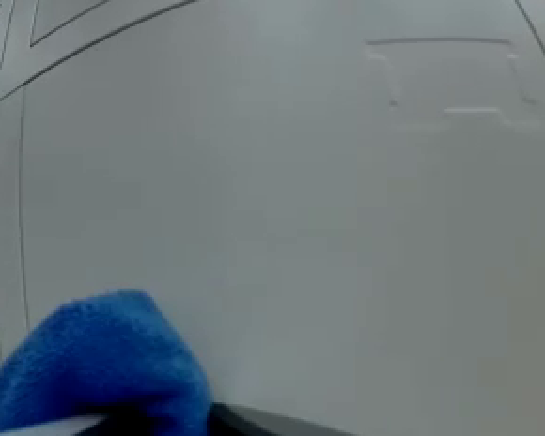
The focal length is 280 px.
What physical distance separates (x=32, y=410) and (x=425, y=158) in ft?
0.496

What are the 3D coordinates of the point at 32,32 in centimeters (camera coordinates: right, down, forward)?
(-14.4, -13.4, 13.1)

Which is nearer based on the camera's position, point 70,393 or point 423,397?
point 70,393

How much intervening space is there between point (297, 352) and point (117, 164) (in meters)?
0.104

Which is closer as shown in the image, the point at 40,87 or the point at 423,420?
the point at 423,420

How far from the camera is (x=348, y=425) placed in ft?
0.292

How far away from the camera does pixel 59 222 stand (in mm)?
108

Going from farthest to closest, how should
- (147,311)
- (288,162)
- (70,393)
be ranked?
(288,162) → (147,311) → (70,393)

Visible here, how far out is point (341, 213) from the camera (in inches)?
3.94

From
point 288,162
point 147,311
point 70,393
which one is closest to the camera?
point 70,393

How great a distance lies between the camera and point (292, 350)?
94 mm

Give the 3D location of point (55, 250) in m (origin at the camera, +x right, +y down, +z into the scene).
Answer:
(-0.100, 0.013, 0.106)

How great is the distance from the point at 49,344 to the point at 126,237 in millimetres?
53

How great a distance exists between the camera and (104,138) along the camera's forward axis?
0.112 metres

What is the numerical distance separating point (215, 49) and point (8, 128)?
0.130m

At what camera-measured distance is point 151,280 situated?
0.101m

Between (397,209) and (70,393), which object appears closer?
(70,393)

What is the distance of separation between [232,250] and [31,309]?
0.110 metres

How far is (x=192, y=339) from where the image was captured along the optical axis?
9.7 cm

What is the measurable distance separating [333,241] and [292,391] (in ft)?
0.179

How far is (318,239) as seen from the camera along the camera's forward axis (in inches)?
3.91

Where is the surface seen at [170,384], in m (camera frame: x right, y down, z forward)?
(-0.030, 0.053, 0.076)

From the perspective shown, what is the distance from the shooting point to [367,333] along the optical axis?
0.094 metres
